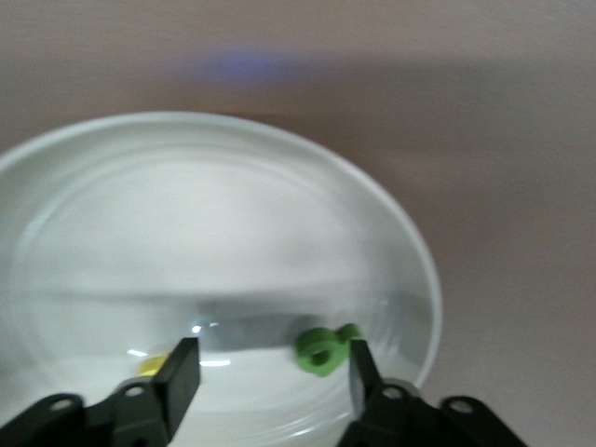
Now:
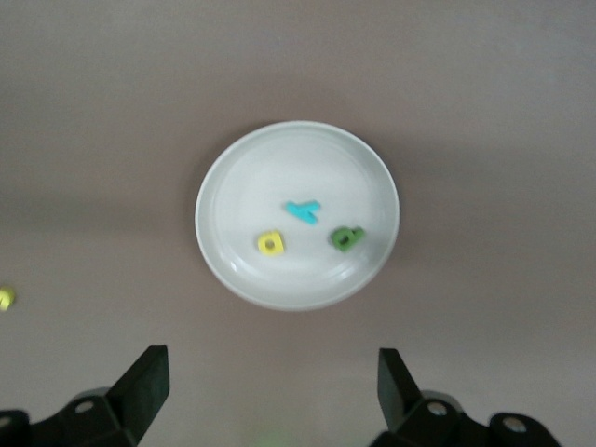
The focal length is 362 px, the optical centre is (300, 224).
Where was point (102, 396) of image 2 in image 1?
on the gripper
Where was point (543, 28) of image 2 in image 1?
out of view
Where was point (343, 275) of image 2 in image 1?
[331, 411]
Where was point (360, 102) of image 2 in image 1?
[319, 46]
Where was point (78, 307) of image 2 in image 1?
out of view
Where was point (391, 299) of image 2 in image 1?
hidden
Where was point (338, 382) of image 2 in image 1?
out of view
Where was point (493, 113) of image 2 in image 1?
out of view
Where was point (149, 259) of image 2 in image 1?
out of view
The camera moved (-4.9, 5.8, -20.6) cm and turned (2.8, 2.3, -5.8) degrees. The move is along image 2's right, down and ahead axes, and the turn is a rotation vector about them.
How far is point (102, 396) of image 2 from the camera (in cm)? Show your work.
Match in image 1: it moves with the camera, so can't triangulate
Depth by eye ≈ 11.3 cm
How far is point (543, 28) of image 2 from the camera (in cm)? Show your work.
Match in image 1: out of view, so can't triangulate
Depth by eye ≈ 32.1 cm
